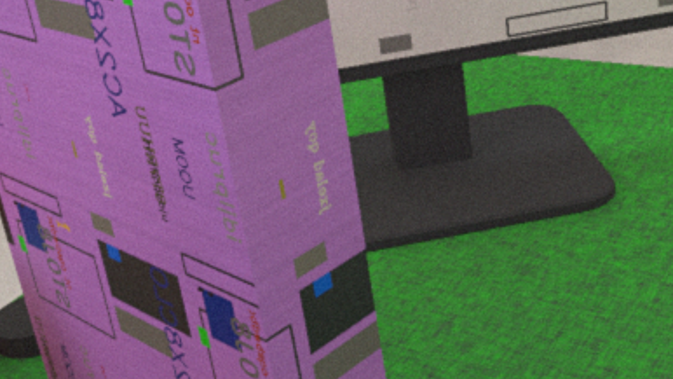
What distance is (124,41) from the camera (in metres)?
0.400

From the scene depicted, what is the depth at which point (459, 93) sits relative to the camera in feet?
2.572

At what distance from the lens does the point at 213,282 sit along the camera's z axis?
1.394 ft

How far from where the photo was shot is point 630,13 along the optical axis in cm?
76.0
